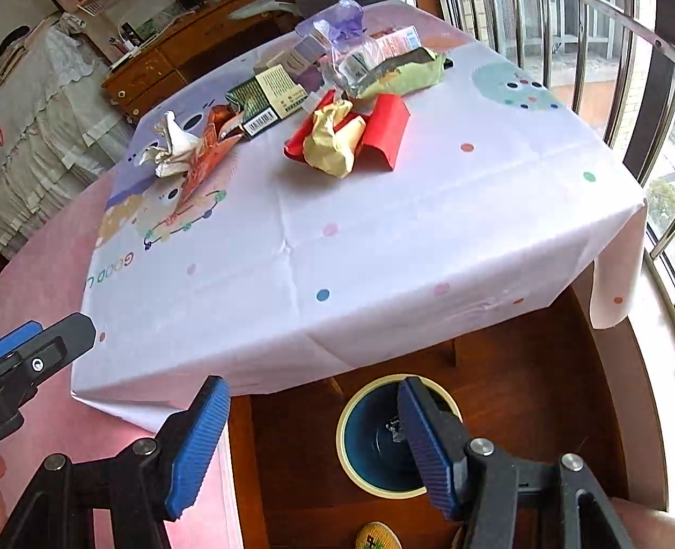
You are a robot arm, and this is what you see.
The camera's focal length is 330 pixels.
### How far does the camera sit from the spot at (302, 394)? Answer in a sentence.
The spot at (302, 394) lies at roughly 92 centimeters from the camera.

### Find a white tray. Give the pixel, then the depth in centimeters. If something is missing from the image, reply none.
none

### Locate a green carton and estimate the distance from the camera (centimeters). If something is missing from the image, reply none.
(265, 97), 40 centimeters

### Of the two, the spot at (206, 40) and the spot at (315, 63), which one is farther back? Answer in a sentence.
Seen from the camera, of the spot at (206, 40) and the spot at (315, 63) the further one is the spot at (206, 40).

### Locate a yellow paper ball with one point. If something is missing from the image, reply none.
(332, 139)

